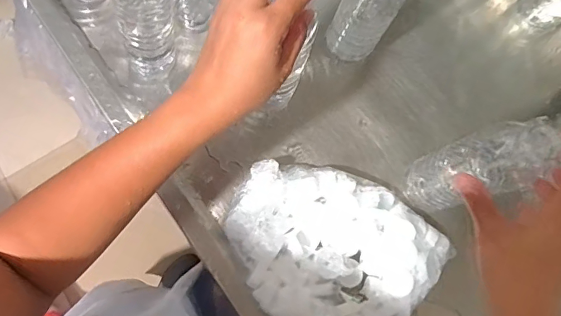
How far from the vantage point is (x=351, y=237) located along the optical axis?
510 millimetres

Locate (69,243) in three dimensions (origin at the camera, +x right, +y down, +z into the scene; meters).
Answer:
(-0.161, 0.065, 0.323)

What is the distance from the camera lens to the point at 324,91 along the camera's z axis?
1.867ft

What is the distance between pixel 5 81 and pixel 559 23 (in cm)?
153.1

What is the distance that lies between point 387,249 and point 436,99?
217 mm

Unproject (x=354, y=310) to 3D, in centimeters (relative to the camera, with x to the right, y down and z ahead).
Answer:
(7.3, 15.5, 47.9)

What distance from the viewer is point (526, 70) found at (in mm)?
621

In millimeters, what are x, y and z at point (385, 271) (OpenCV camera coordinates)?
(109, 119, 498)

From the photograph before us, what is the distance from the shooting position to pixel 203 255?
1.634 ft

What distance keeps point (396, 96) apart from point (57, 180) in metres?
0.43

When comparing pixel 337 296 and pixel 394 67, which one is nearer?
pixel 337 296

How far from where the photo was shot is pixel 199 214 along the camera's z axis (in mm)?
504

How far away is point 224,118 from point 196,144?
0.100 ft

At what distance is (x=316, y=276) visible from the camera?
482 mm

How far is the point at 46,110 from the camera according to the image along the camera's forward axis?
1.41 meters

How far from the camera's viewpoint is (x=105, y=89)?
518 millimetres

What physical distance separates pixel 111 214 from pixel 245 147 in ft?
0.74

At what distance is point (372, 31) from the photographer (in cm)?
50.4

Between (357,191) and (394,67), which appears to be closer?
(357,191)

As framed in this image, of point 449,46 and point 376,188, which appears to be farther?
point 449,46

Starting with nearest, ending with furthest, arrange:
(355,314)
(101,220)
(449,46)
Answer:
(101,220) < (355,314) < (449,46)

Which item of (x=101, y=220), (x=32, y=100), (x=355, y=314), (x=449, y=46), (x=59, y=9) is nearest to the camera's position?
(x=101, y=220)

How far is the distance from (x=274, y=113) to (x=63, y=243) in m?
0.30
